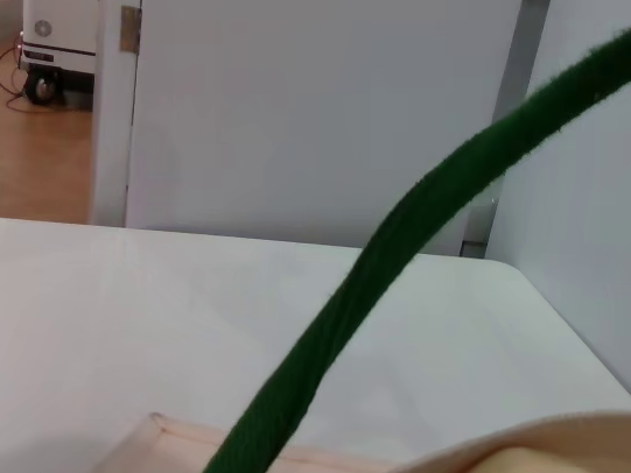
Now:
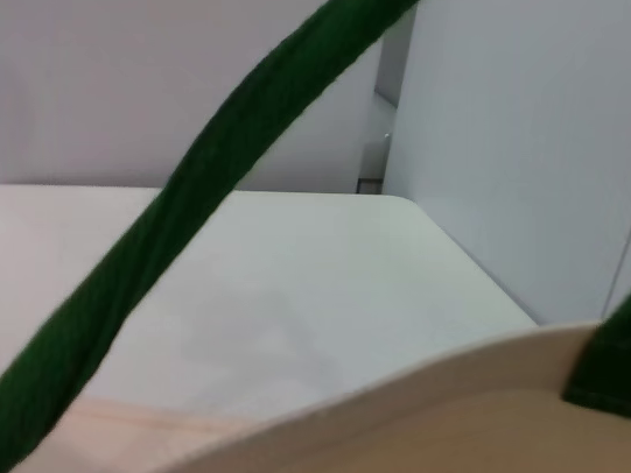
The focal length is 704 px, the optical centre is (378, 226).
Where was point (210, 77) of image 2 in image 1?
[331, 142]
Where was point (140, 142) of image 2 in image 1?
[264, 198]
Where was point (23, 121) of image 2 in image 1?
[166, 175]
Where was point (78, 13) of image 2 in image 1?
[222, 82]
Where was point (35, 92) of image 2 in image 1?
[179, 150]
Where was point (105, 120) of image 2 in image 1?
[236, 177]
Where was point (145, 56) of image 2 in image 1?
[275, 121]
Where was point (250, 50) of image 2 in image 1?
[369, 118]
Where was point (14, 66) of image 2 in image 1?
[163, 127]
